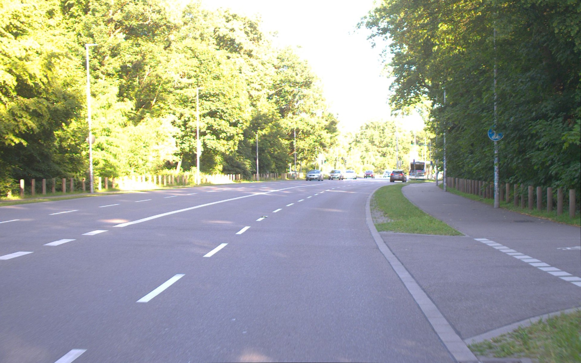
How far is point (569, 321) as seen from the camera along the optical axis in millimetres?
10040

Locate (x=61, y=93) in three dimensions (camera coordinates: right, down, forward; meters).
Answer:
(-10.10, -3.74, 46.11)

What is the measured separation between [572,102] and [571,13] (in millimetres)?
3413

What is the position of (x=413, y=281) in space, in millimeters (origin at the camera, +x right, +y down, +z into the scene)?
(1692, 1398, 14042)

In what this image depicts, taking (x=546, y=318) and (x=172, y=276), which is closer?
(x=546, y=318)

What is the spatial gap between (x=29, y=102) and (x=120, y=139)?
26853 millimetres

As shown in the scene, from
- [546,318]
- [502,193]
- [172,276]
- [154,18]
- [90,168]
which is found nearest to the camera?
[546,318]

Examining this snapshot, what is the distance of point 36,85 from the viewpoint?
43547 mm

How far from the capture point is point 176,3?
73.9 meters

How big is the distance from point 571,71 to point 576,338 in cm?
2454

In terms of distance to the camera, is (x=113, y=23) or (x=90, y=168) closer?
(x=90, y=168)

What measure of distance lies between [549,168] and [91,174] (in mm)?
34212

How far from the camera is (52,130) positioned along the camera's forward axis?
47633 mm

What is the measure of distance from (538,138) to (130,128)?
41383 mm

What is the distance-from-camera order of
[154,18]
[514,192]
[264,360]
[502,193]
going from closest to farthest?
[264,360]
[514,192]
[502,193]
[154,18]

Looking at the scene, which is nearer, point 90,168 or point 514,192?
point 514,192

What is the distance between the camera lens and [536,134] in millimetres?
33032

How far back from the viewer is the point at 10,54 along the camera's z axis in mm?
41930

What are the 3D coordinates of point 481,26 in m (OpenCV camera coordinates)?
(6.76, -5.29, 36.38)

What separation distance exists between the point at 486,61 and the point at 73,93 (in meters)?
18.2

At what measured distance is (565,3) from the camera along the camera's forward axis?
28731 millimetres

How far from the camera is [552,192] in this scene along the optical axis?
34792mm

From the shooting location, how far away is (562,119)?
3016cm
